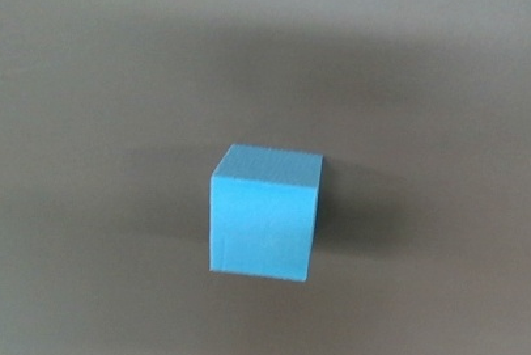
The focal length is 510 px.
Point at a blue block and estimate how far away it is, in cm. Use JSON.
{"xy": [264, 189], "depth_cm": 26.2}
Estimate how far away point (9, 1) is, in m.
0.282
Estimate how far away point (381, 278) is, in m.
0.370
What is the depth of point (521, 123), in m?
0.312
